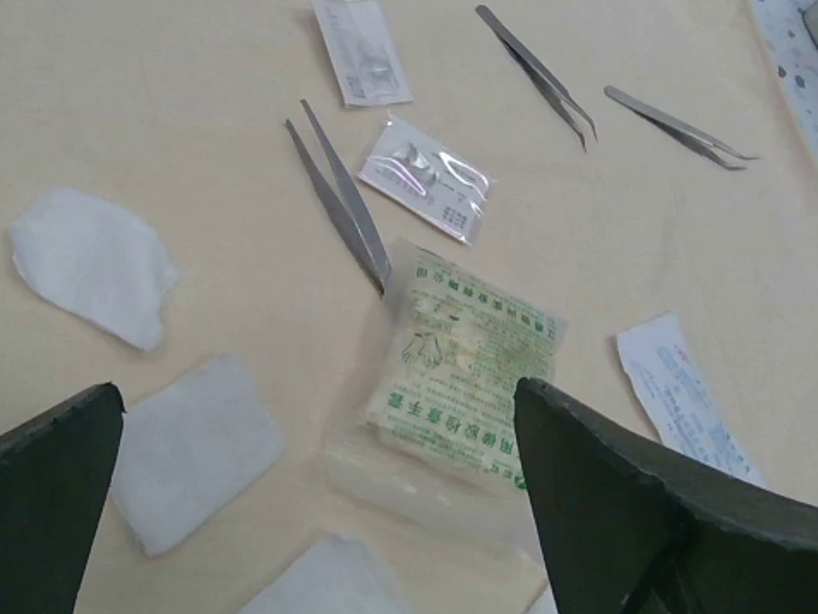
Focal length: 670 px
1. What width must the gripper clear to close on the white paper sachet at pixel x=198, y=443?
Probably around 6 cm.
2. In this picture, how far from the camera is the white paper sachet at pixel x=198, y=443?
It's about 24 cm away.
